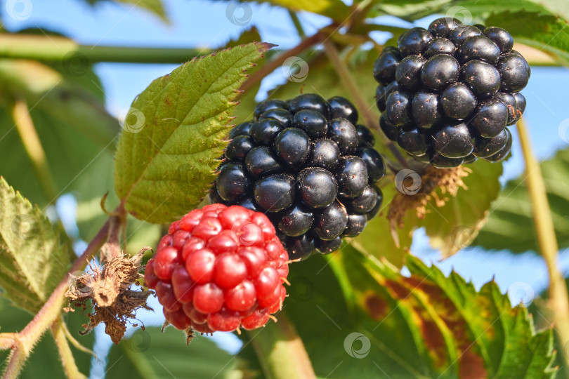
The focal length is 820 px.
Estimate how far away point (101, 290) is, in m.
0.099
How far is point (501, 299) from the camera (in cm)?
12.0
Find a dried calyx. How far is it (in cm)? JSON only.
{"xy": [109, 294], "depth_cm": 9.9}
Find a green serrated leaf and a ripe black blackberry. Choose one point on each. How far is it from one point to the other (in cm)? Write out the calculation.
Green serrated leaf: pixel (179, 134), depth: about 10.5 cm
Ripe black blackberry: pixel (304, 172), depth: about 10.4 cm
Offset in the image plane: about 1.7 cm
Depth offset = 10.5 - 10.4 = 0.1 cm
Straight-line distance = sqrt(offset in the image plane^2 + depth offset^2) = sqrt(1.7^2 + 0.1^2) = 1.7 cm
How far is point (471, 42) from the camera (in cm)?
10.7
